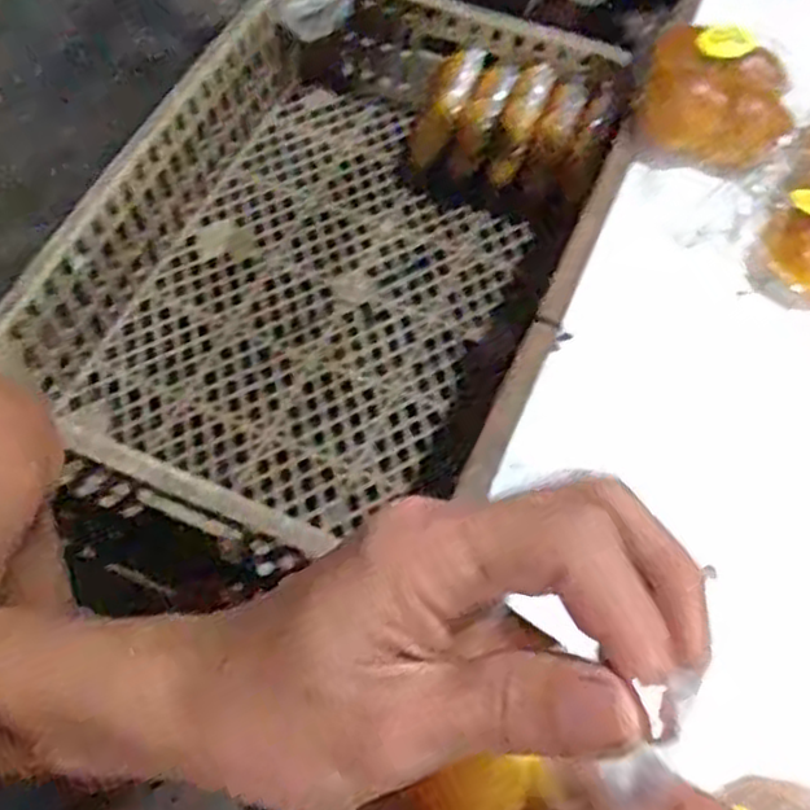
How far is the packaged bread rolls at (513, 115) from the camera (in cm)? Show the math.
Edge pixels: (417, 110), (606, 144)
Actual span ≈ 19.6 cm
Span in the image = √((606 - 417)² + (144 - 110)²) = 192 px
Focal length ≈ 900 px
Depth = focal length × actual span / span in the image = 900 × 19.6 / 192 = 91.9 cm
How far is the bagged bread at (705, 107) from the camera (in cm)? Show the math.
Edge pixels: (635, 120), (793, 121)
Actual span ≈ 10.7 cm
Span in the image = √((793 - 635)² + (121 - 120)²) = 158 px
Depth = focal length × actual span / span in the image = 900 × 10.7 / 158 = 60.9 cm
